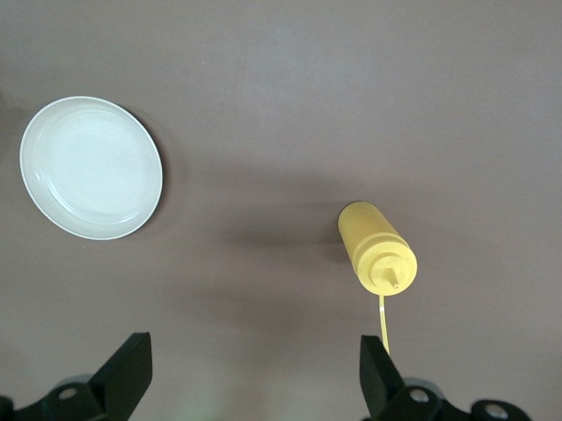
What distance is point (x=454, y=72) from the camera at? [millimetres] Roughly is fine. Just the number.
465
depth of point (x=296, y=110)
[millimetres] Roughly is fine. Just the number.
484
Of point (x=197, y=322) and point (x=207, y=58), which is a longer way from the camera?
point (x=197, y=322)
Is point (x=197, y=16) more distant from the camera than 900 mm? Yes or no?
no
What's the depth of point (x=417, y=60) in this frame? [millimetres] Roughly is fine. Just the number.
463
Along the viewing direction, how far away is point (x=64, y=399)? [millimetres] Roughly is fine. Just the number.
102
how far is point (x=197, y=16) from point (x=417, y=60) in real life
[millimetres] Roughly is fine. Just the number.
291
